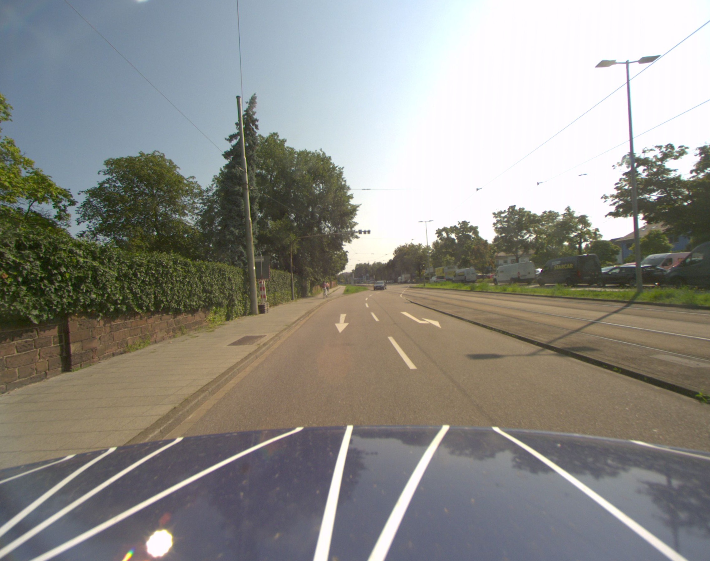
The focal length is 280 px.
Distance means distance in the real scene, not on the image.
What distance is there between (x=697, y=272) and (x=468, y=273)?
31.0 metres

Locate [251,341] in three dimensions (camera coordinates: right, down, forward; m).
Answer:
(-2.94, 1.73, 7.95)

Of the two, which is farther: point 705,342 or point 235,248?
point 235,248

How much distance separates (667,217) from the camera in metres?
18.0

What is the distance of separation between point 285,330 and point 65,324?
540 centimetres

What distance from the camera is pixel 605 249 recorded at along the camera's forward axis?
171ft

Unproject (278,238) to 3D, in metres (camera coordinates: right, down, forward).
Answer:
(-6.66, -3.59, 24.35)

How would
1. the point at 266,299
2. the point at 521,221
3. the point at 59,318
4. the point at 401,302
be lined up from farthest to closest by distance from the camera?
the point at 521,221, the point at 401,302, the point at 266,299, the point at 59,318

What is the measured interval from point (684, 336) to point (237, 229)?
1952 cm

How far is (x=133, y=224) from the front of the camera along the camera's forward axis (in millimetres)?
18562

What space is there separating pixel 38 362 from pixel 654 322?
13.6m

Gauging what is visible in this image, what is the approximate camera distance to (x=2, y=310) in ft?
13.0

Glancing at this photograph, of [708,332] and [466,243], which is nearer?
[708,332]

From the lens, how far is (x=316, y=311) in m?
16.0

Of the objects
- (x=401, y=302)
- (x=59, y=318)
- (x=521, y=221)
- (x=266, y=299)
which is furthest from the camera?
(x=521, y=221)

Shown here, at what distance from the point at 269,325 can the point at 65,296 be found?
6468 mm

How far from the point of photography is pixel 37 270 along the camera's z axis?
4365 mm

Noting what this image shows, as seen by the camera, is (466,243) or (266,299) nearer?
(266,299)

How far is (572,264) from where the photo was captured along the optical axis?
79.9 ft

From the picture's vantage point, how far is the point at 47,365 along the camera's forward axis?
15.6 ft

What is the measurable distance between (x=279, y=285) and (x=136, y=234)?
31.9 feet

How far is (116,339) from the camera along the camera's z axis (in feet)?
20.3

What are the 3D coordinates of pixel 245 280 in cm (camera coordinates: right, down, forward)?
(-527, 1, 1351)
